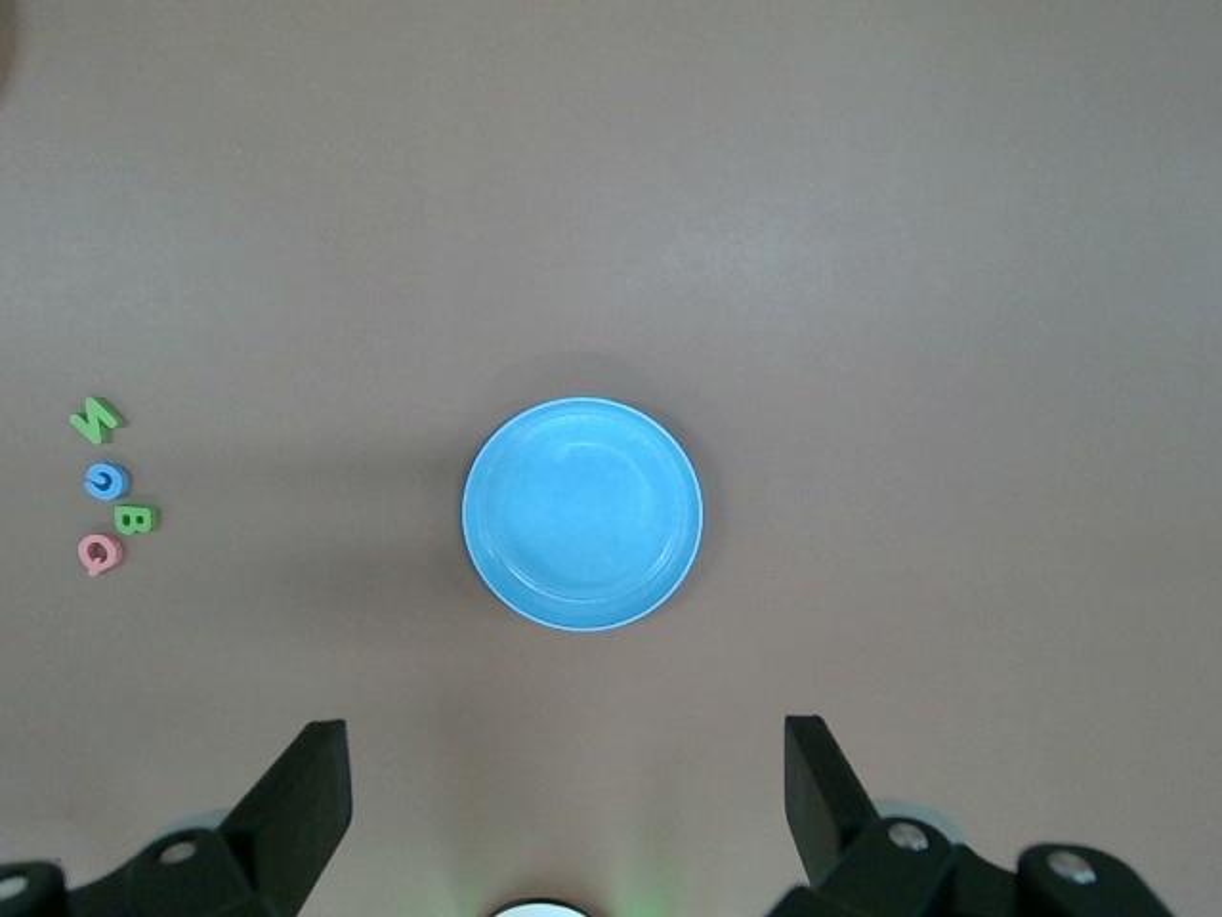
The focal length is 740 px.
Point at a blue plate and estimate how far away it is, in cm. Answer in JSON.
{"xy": [583, 511], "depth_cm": 62.9}
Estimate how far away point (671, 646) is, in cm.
65.2
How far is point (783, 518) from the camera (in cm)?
63.1
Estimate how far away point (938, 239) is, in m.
0.59
